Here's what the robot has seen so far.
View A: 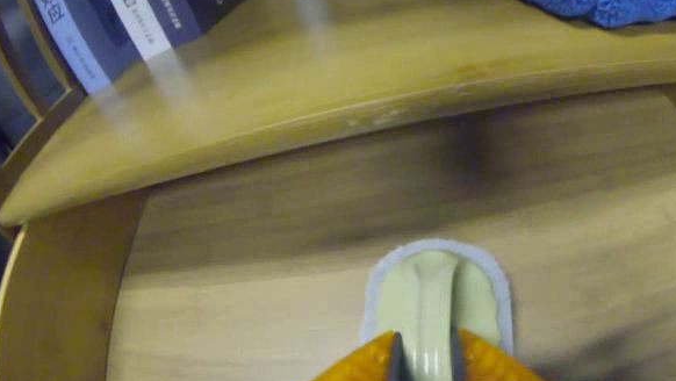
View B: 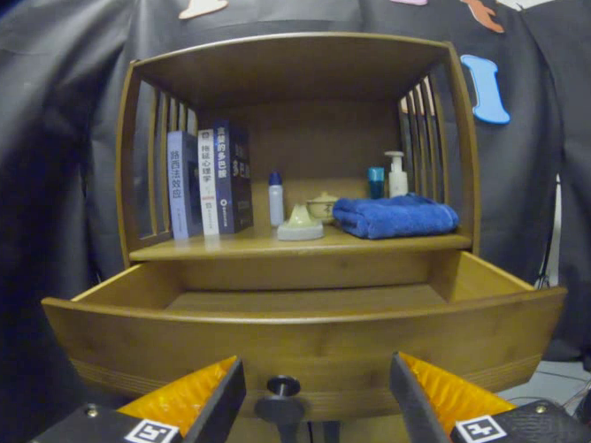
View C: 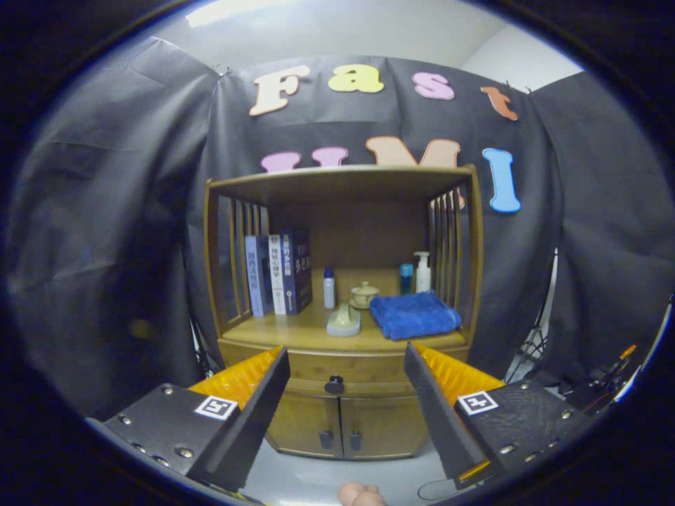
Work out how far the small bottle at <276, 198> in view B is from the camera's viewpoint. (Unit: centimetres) 63.9
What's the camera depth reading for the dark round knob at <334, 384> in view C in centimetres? 36.1
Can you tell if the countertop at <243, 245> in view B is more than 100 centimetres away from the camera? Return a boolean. false
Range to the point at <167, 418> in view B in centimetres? 7.3
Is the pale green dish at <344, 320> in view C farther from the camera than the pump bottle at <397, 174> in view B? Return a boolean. false
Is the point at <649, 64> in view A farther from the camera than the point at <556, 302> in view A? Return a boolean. false
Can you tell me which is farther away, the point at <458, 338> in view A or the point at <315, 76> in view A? point at <315, 76> in view A
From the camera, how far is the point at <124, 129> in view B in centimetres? 39.8
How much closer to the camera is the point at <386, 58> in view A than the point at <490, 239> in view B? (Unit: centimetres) 58.6
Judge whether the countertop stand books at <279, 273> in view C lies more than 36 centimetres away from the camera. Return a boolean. true
